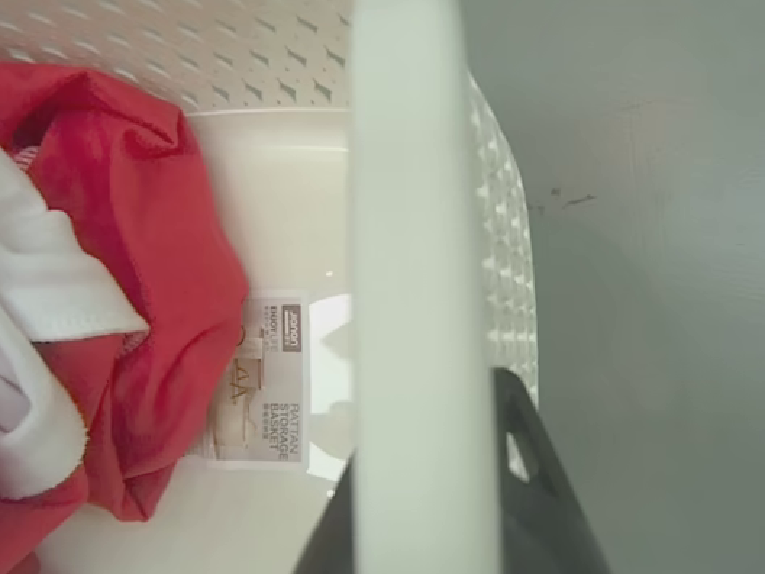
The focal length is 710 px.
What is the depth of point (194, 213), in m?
0.213
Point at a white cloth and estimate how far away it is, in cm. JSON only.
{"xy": [0, 289], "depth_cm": 17.6}
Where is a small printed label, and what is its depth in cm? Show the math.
Location: (252, 437)
Endpoints: (247, 299), (247, 466)
Size in the image = 466 − 299 = 167 px
Actual size ≈ 5.6 cm
Depth = focal length × actual size / size in the image = 710 × 5.6 / 167 = 23.8 cm
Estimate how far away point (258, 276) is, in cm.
23.2
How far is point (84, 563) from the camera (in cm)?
24.2
